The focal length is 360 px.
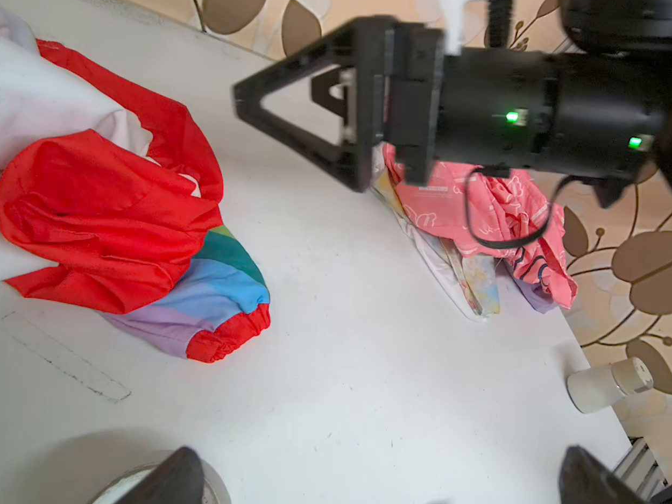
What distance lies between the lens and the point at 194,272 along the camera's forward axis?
1.054 feet

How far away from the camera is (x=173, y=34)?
492mm

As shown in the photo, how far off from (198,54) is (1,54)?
301mm

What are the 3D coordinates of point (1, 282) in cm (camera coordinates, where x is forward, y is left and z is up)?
(27.6, 22.3, -2.0)

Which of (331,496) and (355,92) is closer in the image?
(355,92)

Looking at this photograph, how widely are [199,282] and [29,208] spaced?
0.359ft

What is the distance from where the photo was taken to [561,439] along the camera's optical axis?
490mm

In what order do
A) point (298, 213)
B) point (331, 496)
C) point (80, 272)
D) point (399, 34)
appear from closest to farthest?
point (399, 34), point (80, 272), point (331, 496), point (298, 213)

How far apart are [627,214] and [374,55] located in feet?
2.531

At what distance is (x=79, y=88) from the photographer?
25.4cm

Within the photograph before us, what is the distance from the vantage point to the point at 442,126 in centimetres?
16.9

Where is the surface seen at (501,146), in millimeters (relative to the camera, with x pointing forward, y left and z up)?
(169, -82, 49)

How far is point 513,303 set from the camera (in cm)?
61.1

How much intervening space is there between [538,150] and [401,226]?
37.8 cm

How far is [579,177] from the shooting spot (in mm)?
184

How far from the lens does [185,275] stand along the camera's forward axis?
31.8cm

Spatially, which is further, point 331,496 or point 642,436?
point 642,436

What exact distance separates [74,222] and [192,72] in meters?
0.280

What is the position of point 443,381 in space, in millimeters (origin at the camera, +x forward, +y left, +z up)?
(432, -136, -151)

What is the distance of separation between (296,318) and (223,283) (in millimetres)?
87

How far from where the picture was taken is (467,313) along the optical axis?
0.523m

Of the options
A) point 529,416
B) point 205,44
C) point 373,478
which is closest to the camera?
point 373,478

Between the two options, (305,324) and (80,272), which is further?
(305,324)
